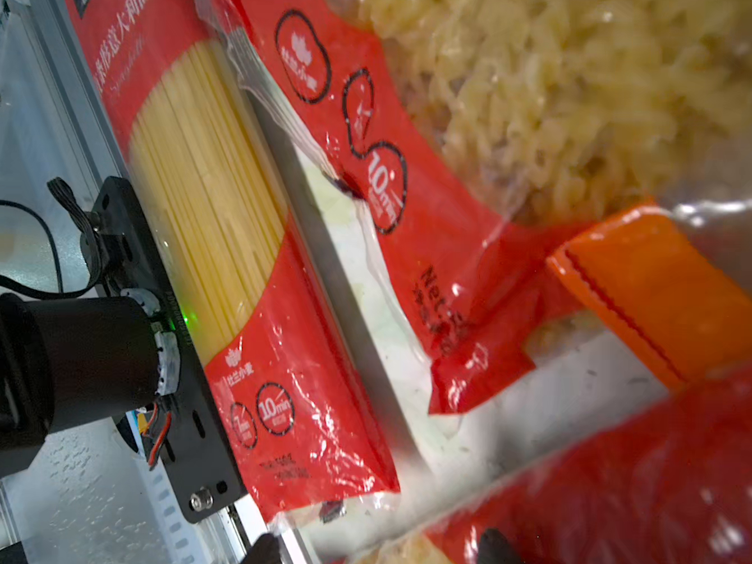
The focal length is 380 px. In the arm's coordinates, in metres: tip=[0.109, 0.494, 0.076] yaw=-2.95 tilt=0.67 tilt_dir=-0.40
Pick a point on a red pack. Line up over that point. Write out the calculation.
Red pack: pixel (305, 437)
Where the gripper would land: (453, 462)
Error right in the image ≈ -0.051 m
Error up in the image ≈ 0.007 m
Image right, in the arm's axes = (cos(yaw), sin(yaw)) = (cos(-2.95), sin(-2.95)) = (-0.982, -0.190)
Image up, in the arm's axes = (-sin(yaw), cos(yaw)) = (0.190, -0.982)
Move = error right × image right + error up × image up = -0.051 × (-0.982, -0.190) + 0.007 × (0.190, -0.982) = (0.051, 0.003) m
New position = tip + move = (0.109, 0.494) + (0.051, 0.003) = (0.160, 0.497) m
Distance to move = √(0.051² + 0.003²) = 0.051 m
Lined up to begin with (within 0.02 m)? 0.051 ≥ 0.02, so no
